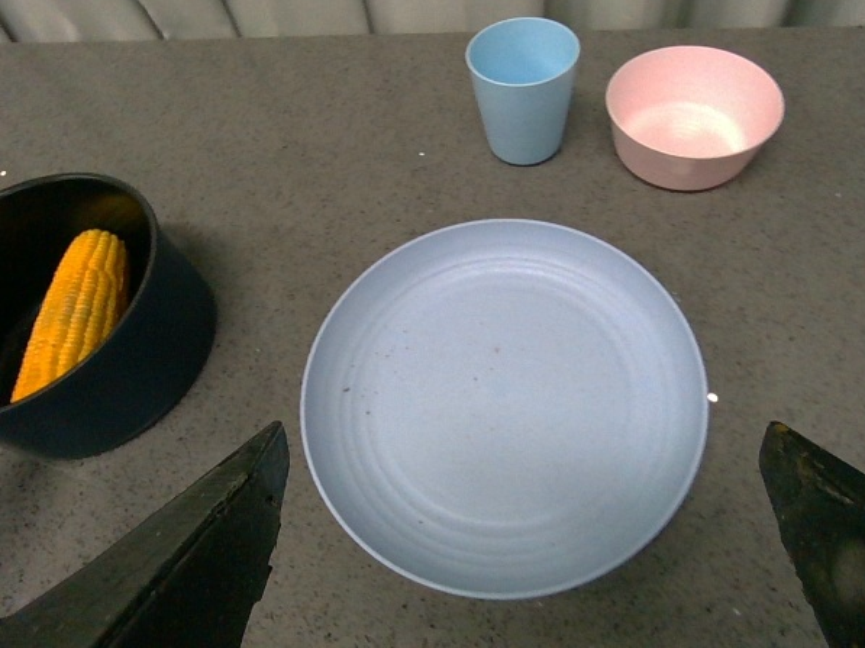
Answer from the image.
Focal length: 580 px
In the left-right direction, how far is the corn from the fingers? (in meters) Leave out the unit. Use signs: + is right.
-0.248
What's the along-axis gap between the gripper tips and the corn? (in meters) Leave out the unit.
0.238
